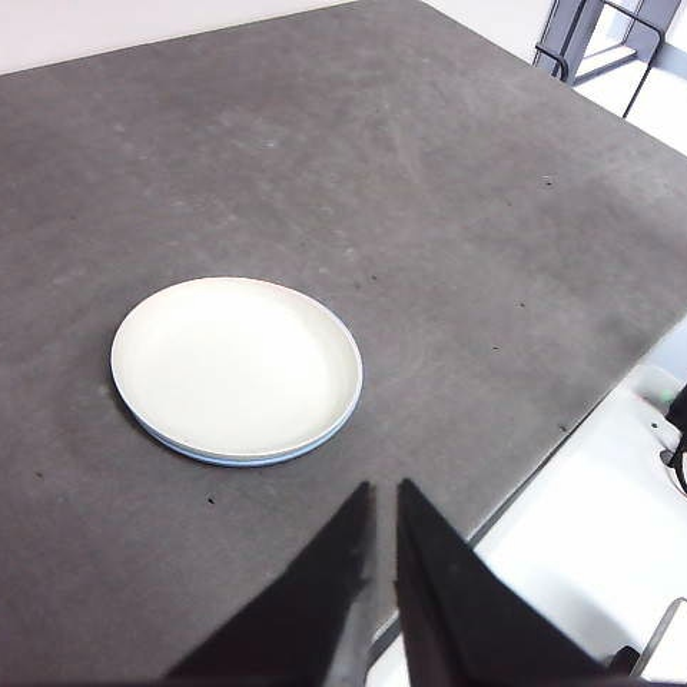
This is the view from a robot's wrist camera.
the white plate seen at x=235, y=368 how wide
I'd put it at 20.6 centimeters.

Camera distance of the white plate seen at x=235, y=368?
It's roughly 57.3 centimeters from the lens.

